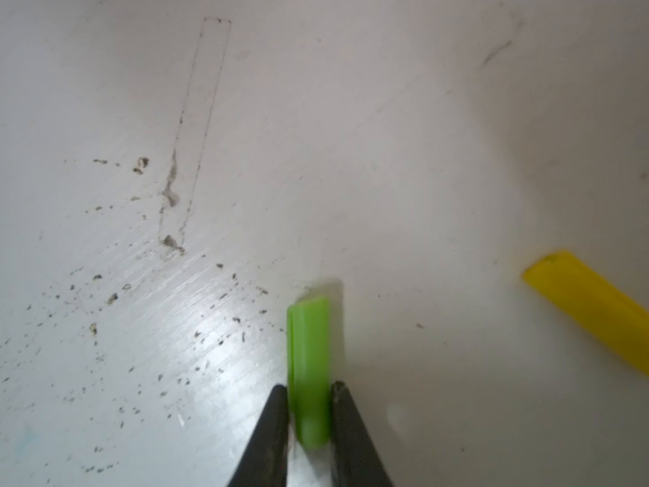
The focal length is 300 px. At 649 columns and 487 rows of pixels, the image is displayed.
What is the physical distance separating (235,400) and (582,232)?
122mm

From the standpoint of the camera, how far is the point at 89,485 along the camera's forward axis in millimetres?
110

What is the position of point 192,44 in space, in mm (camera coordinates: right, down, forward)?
(-52, -73, 110)

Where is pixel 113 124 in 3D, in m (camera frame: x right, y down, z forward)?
(-0.085, -0.045, 0.113)

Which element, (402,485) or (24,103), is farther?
(24,103)

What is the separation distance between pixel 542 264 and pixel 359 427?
6.7 centimetres

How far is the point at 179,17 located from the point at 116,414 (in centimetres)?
14.5

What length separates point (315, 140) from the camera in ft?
0.337

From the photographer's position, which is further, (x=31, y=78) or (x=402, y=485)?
(x=31, y=78)

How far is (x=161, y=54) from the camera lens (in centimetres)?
11.1

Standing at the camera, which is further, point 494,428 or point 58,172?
point 58,172

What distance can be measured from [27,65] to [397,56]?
6.13 inches

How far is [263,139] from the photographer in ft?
0.345

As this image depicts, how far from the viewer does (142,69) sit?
0.368 feet

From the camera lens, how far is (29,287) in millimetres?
115

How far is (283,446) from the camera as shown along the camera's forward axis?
3.06 inches

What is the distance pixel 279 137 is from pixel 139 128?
58 mm

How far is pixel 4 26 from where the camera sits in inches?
4.77

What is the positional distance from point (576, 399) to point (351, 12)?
0.136 meters

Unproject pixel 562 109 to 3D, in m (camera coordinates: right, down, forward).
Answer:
(0.073, -0.039, 0.095)

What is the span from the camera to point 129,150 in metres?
0.112
